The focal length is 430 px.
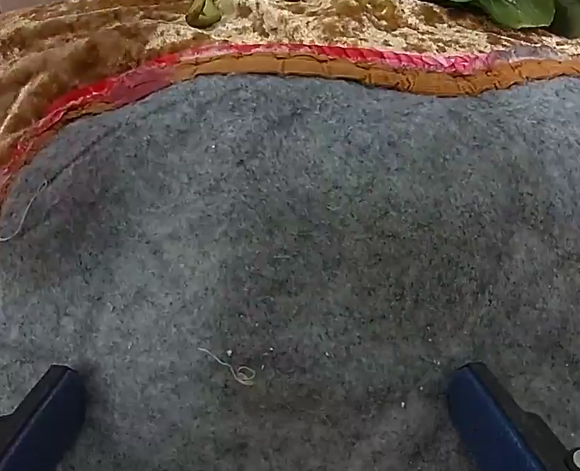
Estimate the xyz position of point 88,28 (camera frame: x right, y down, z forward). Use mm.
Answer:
(-108, -113, 197)

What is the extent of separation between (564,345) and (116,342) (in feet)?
0.410

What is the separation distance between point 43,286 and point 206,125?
6.9 cm

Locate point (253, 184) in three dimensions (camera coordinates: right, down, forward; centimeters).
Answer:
(-1.0, -1.5, 12.5)

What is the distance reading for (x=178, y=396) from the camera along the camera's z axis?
99mm

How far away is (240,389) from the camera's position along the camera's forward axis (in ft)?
0.330

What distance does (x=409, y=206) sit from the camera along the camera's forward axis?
0.409 feet

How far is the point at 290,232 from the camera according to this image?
120 mm

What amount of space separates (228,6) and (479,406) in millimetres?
214

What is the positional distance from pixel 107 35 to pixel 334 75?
4.02 inches

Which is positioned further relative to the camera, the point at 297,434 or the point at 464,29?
the point at 464,29

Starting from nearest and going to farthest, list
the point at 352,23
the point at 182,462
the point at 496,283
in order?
the point at 182,462 < the point at 496,283 < the point at 352,23

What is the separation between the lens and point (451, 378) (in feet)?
0.335

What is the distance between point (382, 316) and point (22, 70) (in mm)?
184

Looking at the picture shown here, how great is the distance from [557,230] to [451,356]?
5.6 centimetres

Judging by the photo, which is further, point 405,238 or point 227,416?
point 405,238

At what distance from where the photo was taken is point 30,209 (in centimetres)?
11.5

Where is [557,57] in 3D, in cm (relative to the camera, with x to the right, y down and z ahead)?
(12.3, -8.1, 15.8)

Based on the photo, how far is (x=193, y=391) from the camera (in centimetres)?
10.0

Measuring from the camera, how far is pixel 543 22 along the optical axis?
0.174m

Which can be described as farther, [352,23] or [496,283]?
[352,23]

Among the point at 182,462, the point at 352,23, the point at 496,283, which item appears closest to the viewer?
the point at 182,462

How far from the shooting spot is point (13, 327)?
0.101 m
